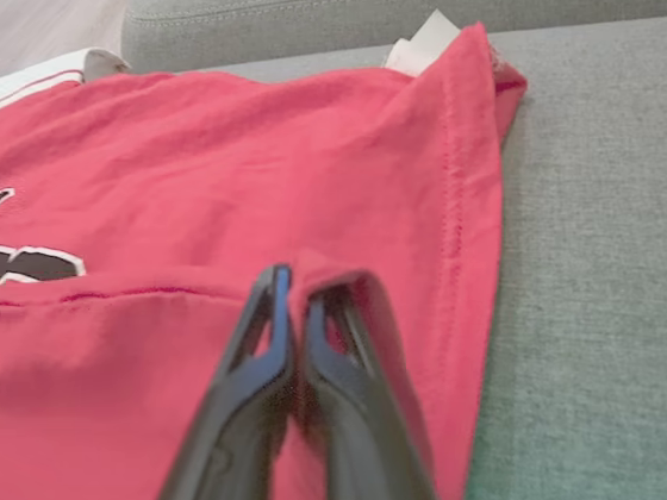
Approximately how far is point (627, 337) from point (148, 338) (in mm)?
128

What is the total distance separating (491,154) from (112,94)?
0.20m

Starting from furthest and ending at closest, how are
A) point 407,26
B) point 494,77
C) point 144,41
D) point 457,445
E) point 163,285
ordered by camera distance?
point 144,41, point 407,26, point 494,77, point 163,285, point 457,445

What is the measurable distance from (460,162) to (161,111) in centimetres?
15.0

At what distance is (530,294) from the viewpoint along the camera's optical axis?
167mm

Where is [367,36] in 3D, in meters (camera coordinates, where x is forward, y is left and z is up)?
(0.411, -0.024, 0.151)

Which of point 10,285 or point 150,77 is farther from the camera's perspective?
point 150,77

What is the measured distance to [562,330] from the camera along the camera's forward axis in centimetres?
15.8

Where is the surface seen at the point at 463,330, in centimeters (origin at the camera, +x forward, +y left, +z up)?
(15.5, -3.4, -2.1)

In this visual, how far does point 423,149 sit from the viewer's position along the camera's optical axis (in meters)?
0.19

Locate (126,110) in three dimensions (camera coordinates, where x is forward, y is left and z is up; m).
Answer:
(0.274, 0.099, 0.067)

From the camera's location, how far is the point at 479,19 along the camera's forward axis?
1.272ft

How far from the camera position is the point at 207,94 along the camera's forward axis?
0.27 m

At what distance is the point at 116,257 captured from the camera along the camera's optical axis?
0.20 m

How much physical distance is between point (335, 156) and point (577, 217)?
3.05 inches

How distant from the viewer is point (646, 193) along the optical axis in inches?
7.20

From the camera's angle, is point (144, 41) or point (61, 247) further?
point (144, 41)

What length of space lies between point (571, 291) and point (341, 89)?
124mm

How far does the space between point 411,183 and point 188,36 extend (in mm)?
331

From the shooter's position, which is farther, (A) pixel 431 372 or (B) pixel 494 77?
(B) pixel 494 77

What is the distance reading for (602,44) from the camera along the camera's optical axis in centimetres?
25.2

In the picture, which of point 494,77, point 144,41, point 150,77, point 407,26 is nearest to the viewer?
point 494,77

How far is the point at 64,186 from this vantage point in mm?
244
